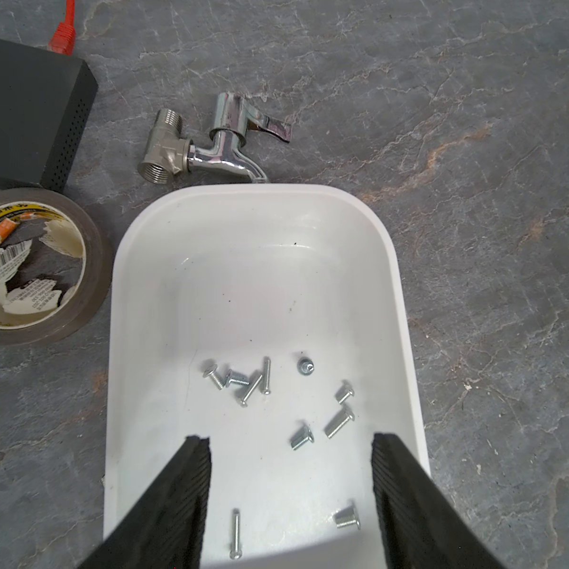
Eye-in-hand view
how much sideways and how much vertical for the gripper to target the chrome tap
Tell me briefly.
3.3 inches left and 2.2 inches up in the tool frame.
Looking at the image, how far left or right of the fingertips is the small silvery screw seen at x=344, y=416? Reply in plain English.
Roughly 1.6 inches right for the small silvery screw seen at x=344, y=416.
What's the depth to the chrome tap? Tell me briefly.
9.3 inches or so.
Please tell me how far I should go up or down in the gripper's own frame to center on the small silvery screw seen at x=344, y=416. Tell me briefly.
You'd move 3.9 inches down.
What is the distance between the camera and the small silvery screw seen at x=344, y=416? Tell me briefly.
Somewhere near 8.9 inches.
